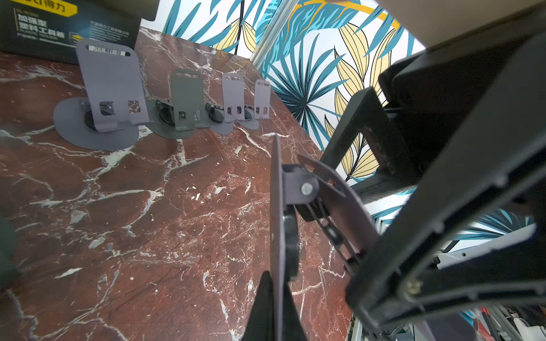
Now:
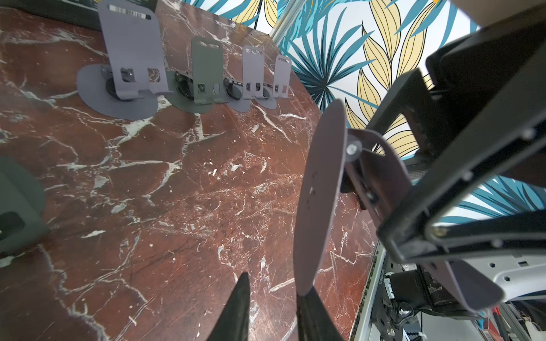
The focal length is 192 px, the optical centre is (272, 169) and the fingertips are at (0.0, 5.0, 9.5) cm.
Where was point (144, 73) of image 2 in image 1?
[123, 105]
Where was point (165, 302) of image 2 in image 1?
[147, 339]
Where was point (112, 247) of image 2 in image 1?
[89, 284]
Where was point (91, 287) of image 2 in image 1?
[65, 331]
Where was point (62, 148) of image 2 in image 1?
[36, 185]
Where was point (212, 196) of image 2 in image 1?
[195, 221]
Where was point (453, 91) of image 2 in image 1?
[407, 110]
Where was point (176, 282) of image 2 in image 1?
[159, 315]
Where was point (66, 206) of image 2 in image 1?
[39, 245]
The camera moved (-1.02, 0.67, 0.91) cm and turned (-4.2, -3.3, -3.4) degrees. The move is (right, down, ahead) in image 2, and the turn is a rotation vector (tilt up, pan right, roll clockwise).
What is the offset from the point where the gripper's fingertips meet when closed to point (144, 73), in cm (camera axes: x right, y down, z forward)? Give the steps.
In image 1: (123, 105)
Lens distortion: small, but non-square pixels can throw off triangulation
Depth by eye ~ 22.1 cm
Right of the camera ~ -14.8 cm
Down from the camera ~ -10.4 cm
From the fingertips = (right, down, depth) - fingertips = (-14.8, -10.4, 22.1) - (0.0, 5.0, 9.5) = (-14.8, -15.4, 12.6) cm
Between the fingers? no
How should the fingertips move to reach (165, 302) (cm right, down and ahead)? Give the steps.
In image 1: (147, 339)
Lens distortion: small
Corrected for the turn = (147, 339) rotated by (4.2, 3.3, 3.4) degrees = (160, 304)
Parallax in x = 160 - 165 = -5 px, too small to triangulate
Depth by eye ~ 18.2 cm
Right of the camera ~ -10.2 cm
Down from the camera ~ 11.9 cm
From the fingertips = (right, down, depth) - fingertips = (-10.2, 11.9, 18.2) - (0.0, 5.0, 9.5) = (-10.2, 6.9, 8.7) cm
Between the fingers? no
